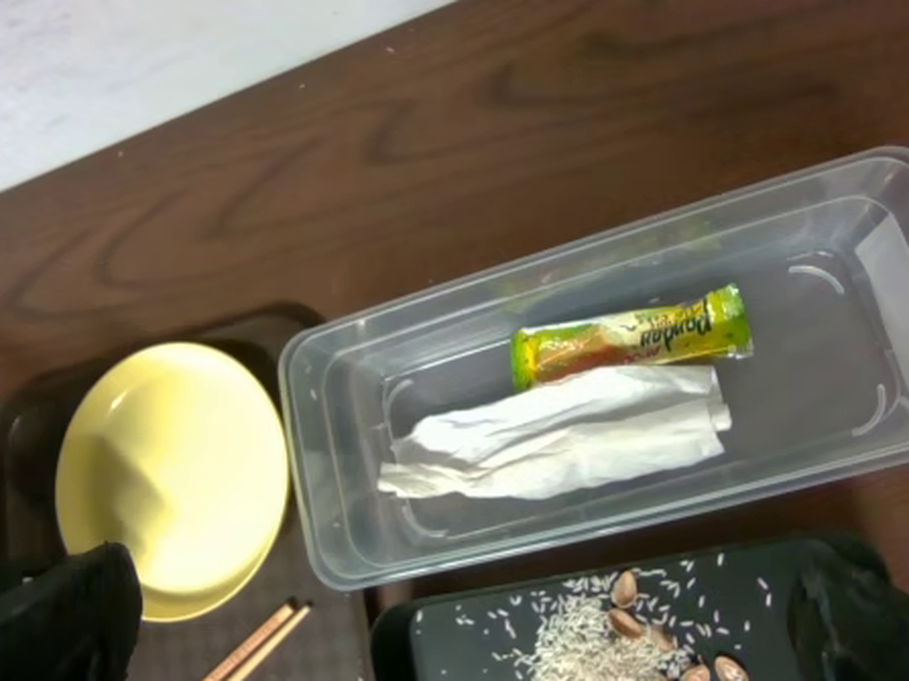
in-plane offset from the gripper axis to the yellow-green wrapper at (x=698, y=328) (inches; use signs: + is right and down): (+5.2, +2.4)
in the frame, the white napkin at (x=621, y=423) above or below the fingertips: above
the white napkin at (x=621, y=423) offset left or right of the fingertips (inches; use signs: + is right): +3.5
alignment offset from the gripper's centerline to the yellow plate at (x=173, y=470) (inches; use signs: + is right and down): (-7.9, +7.5)
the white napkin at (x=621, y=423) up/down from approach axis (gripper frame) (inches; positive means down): +4.2
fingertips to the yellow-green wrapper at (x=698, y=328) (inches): 12.0
